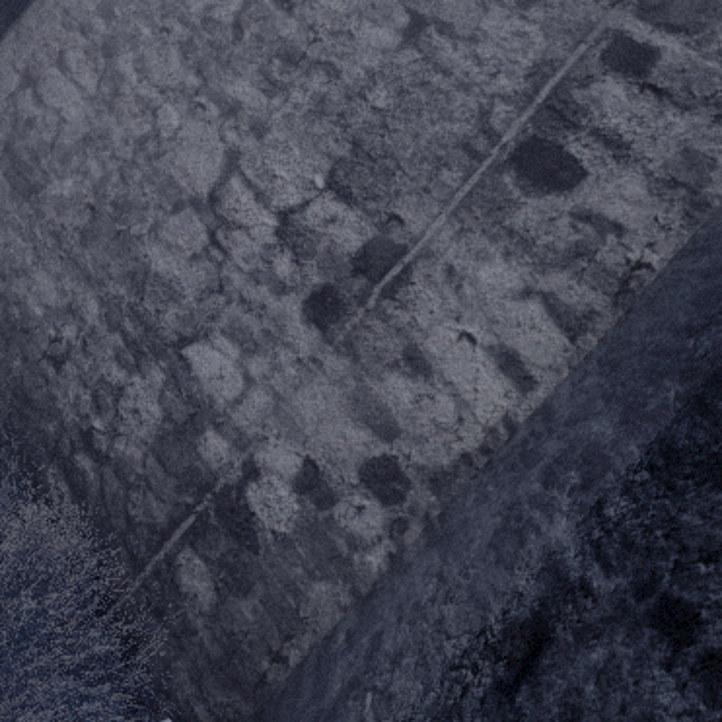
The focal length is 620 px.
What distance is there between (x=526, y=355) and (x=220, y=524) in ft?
4.21

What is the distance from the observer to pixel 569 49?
2.28 meters

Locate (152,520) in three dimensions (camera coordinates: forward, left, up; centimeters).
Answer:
(250, 80, -63)

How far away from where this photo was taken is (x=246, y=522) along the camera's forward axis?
2.33 meters

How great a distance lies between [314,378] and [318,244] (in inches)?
21.8

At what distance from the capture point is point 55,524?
2.58 meters

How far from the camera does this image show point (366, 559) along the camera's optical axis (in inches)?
82.3

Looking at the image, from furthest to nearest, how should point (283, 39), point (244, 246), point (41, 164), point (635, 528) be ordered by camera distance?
point (41, 164) → point (283, 39) → point (244, 246) → point (635, 528)

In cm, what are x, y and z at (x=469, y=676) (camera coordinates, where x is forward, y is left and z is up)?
(123, -23, -64)

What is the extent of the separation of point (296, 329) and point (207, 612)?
1.09 meters

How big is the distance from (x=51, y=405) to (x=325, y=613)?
1.61 m

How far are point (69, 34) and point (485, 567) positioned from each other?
3613 mm

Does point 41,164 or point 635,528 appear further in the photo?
point 41,164

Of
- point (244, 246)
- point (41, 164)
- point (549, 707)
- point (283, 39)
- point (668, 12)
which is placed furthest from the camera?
point (41, 164)

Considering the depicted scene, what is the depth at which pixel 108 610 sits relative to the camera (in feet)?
7.64

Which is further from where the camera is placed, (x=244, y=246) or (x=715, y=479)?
(x=244, y=246)

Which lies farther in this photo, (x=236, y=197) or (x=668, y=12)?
(x=236, y=197)

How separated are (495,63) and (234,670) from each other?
2433 mm

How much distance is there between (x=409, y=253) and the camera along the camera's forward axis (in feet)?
7.66

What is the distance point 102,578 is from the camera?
2.40m

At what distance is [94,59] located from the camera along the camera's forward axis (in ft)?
11.3

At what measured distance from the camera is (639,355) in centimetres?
164

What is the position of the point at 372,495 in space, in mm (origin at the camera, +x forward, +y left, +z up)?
(2143, -48, -466)
